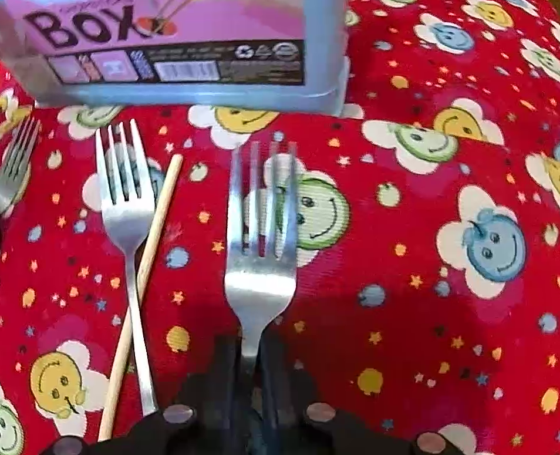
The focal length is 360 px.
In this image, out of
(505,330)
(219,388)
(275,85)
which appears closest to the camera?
(219,388)

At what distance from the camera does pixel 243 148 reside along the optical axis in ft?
0.46

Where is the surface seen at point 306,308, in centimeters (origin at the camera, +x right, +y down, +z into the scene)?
(0.9, 2.8, 12.1)

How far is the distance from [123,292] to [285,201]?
7.1 cm

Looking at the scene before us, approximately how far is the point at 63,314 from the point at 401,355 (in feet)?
0.43

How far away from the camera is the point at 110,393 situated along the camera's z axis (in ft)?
0.36

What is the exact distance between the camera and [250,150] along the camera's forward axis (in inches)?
5.50

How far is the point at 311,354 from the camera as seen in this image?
0.12 metres

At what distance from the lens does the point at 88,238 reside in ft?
0.45

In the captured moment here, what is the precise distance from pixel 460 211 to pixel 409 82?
0.272ft

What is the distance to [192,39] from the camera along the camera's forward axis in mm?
118

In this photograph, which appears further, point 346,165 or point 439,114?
point 439,114

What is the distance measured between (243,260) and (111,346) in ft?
0.20

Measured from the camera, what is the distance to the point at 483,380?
10.4 centimetres

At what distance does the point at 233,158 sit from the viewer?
0.462 feet

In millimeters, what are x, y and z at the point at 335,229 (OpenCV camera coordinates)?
(20, 1, 128)

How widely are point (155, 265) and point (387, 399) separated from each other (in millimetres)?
98

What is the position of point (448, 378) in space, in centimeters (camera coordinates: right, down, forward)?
(5.9, 5.0, 10.7)

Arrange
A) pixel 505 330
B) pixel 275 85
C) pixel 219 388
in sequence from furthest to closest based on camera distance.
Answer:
1. pixel 275 85
2. pixel 505 330
3. pixel 219 388

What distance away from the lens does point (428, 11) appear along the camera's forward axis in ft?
0.64

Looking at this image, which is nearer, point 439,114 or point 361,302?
point 361,302

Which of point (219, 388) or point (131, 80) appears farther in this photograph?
point (131, 80)

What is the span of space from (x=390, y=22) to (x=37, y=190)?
219 millimetres
